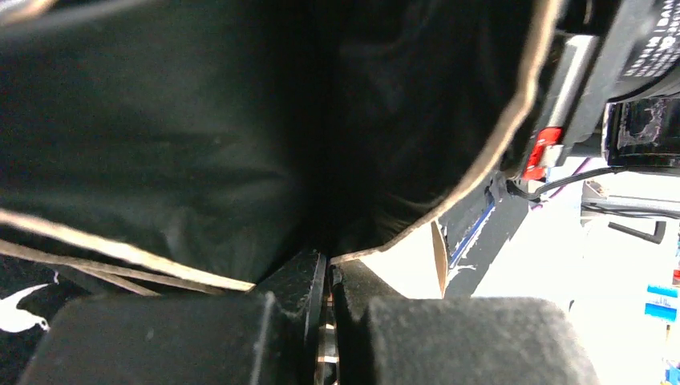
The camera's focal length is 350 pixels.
distance from point (532,173) to point (334,81)? Use centimeters. It's about 8 cm.
distance from point (568,99) to point (492,115)? Use centimeters. It's about 5 cm.
distance from point (169,177) to point (245,233)? Use centimeters. It's about 4 cm.
Which is nearest the camera out of point (68,125) and point (334,81)? Point (68,125) sits closer.
